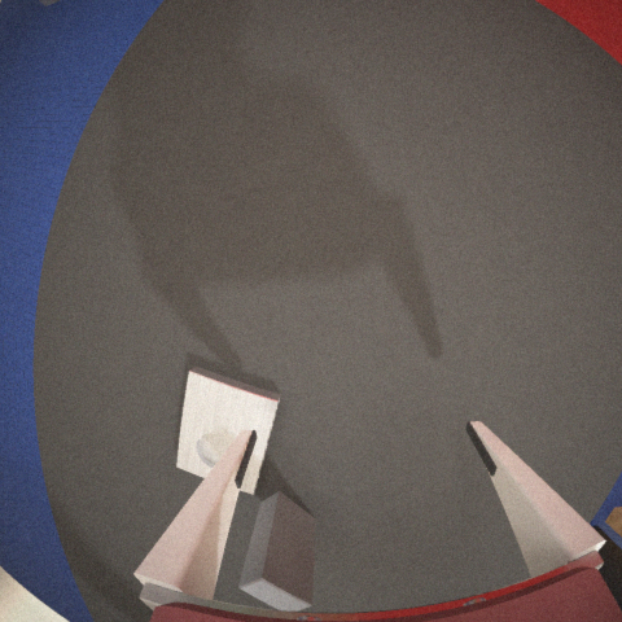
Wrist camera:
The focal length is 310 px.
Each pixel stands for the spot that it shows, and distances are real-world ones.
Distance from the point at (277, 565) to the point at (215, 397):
9.0 centimeters
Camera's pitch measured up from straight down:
7 degrees
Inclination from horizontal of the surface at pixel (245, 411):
0 degrees
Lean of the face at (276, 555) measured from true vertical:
0 degrees
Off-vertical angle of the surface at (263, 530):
0 degrees
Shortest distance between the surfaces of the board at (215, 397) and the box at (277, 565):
1.1 centimeters
